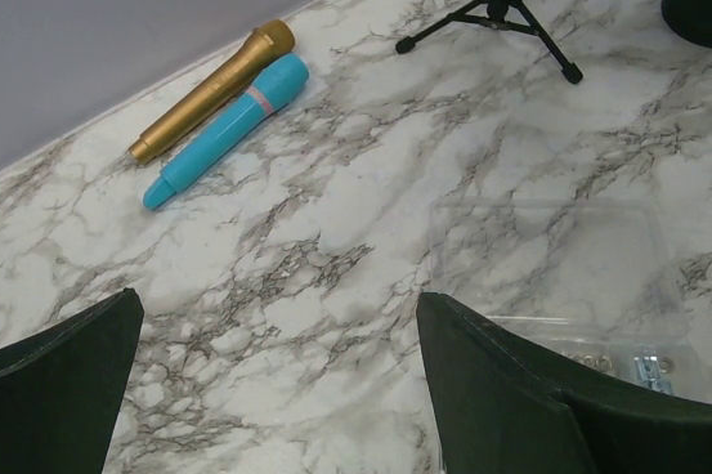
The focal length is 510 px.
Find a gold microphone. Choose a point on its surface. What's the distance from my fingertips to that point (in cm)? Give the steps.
Where the fingertips would meet: pixel (281, 306), depth ~ 14.9 cm
Gold microphone: pixel (210, 92), depth ~ 57.5 cm
Forward = object depth - fingertip depth = 57.5 - 14.9 = 42.6 cm
Right of the fingertips ~ -10.0 cm
Down from the fingertips ~ -19.1 cm
Total distance = sqrt(forward**2 + right**2 + down**2) = sqrt(42.6**2 + (-10.0)**2 + (-19.1)**2) = 47.7 cm
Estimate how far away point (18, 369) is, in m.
0.089
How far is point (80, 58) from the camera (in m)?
0.566
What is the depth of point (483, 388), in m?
0.098
